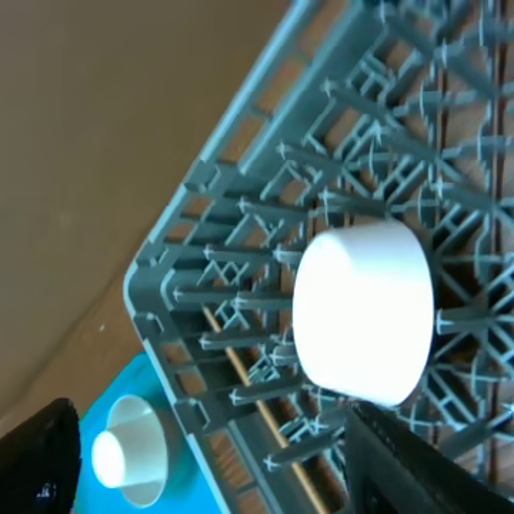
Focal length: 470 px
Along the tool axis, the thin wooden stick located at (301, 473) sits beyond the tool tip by 8.1in.
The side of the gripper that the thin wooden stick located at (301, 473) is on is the right.
